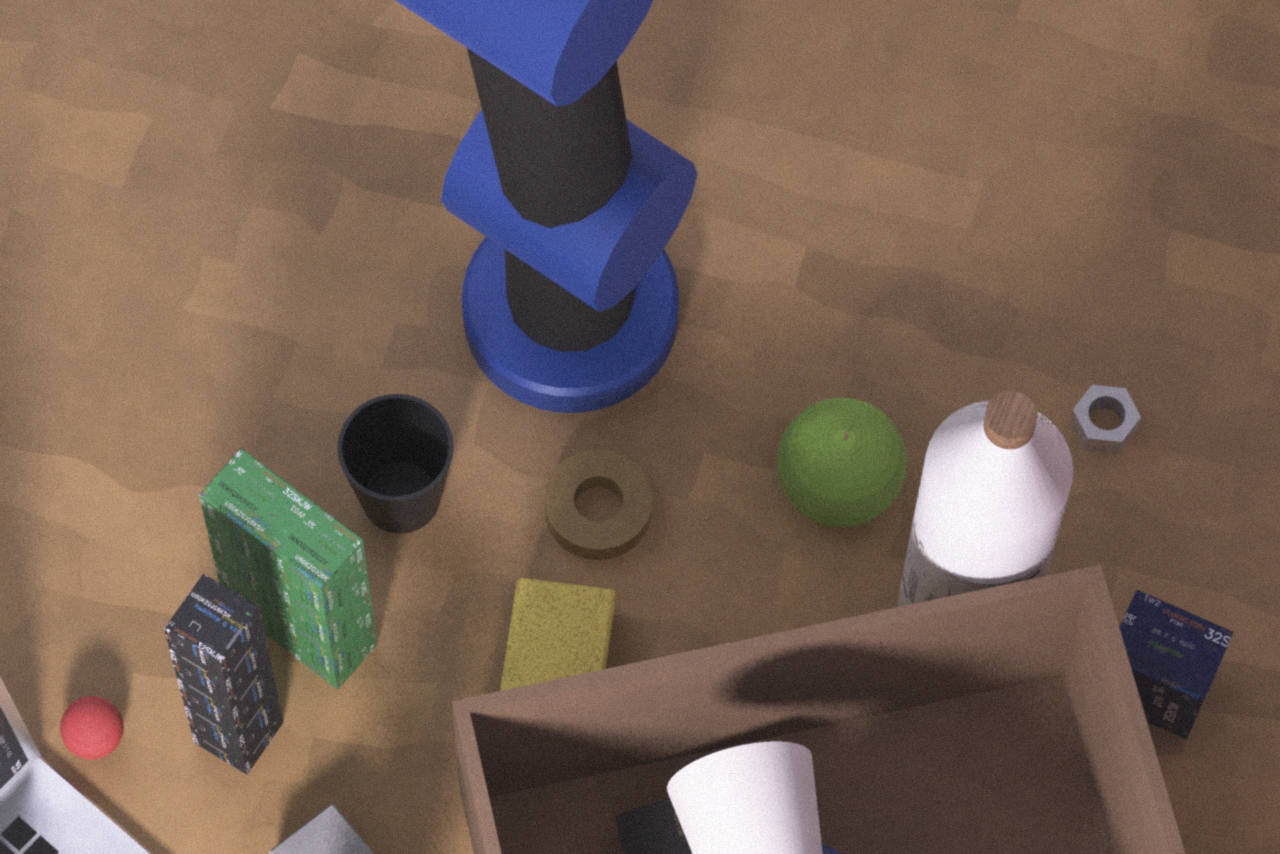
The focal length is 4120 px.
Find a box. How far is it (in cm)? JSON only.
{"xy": [1171, 660], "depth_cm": 256.7}
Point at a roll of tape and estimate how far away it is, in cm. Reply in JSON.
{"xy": [608, 477], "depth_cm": 267.1}
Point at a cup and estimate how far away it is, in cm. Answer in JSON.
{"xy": [396, 460], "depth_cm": 268.7}
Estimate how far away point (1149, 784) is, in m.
2.434
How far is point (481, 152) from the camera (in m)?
2.520
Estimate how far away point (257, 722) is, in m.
2.562
